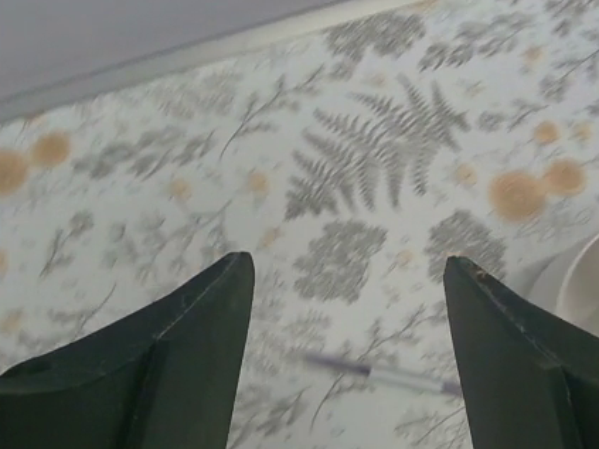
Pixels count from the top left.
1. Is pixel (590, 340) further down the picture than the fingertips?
Yes.
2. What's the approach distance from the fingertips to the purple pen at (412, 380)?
Estimated 2.5 inches.
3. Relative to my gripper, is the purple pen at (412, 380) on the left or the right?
I'm going with right.
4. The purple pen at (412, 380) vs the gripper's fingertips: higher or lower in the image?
The purple pen at (412, 380) is lower in the image.
